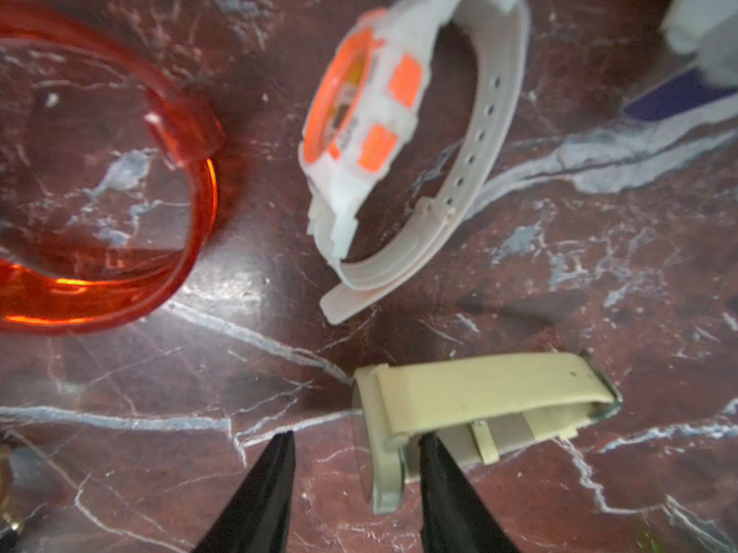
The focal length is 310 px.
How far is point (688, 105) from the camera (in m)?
0.072
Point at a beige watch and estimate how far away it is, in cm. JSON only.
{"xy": [495, 404], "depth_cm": 8.0}
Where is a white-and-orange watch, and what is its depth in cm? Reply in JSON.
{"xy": [359, 127], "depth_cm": 5.3}
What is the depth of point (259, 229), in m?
0.089
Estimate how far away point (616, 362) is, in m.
0.111
